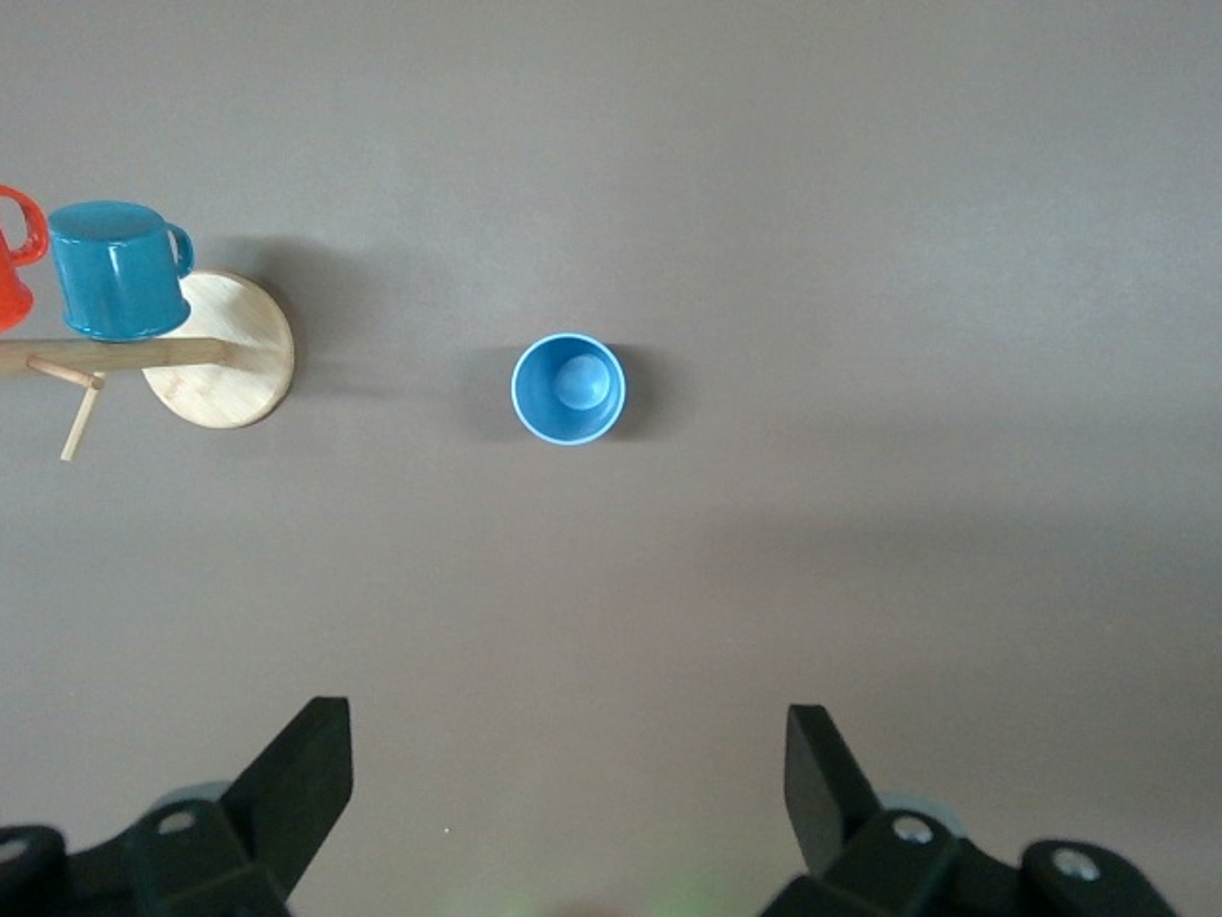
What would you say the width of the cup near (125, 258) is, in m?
0.086 m

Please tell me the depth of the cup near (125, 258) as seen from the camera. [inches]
18.2 in

